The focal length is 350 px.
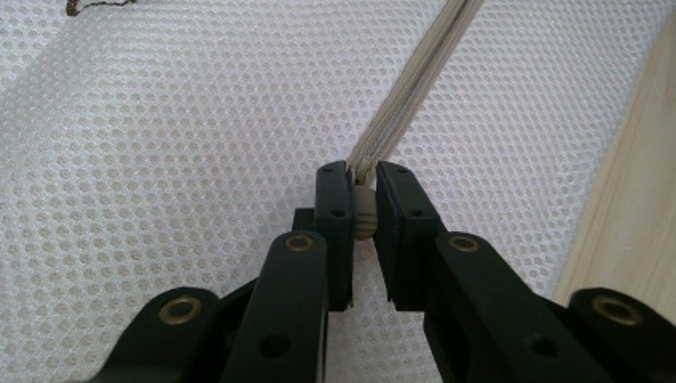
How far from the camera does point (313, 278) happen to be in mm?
62

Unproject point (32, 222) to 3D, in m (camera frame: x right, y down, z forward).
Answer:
(-0.096, 0.010, 0.108)

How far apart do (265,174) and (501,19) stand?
0.121m

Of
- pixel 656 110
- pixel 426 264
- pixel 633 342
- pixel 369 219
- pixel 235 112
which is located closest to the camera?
pixel 633 342

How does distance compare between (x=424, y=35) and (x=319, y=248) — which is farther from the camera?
(x=424, y=35)

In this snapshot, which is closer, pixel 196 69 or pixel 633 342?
pixel 633 342

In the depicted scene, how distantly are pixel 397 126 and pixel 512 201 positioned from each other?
5.2 centimetres

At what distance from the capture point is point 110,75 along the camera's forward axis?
0.399 ft

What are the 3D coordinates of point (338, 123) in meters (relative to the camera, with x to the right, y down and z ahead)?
(0.000, -0.025, 0.128)

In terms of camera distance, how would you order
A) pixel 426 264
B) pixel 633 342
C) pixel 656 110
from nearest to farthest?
pixel 633 342
pixel 426 264
pixel 656 110

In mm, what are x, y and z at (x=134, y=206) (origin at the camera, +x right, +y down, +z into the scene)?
(-66, 5, 112)

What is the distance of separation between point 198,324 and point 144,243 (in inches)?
2.72

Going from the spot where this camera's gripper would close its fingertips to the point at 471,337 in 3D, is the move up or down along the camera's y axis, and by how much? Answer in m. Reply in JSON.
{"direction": "down", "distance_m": 0.022}

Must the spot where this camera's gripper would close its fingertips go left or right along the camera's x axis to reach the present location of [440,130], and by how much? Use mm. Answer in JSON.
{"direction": "right", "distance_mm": 30}

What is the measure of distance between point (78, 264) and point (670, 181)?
221mm

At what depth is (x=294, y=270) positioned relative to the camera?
64 mm

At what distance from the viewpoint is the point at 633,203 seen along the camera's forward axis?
0.137 m

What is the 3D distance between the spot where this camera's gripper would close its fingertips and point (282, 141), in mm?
38

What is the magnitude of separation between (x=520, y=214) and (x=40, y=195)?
16.5cm

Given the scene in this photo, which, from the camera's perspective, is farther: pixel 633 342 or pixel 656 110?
pixel 656 110

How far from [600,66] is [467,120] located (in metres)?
0.073

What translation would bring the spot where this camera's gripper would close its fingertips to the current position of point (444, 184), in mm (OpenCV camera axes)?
(29, -5, 15)

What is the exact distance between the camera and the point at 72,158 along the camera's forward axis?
0.113 metres

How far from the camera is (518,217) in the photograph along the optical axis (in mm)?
129

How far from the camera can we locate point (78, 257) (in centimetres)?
10.7

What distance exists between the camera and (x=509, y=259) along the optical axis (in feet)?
0.406

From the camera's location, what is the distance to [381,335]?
4.43 inches
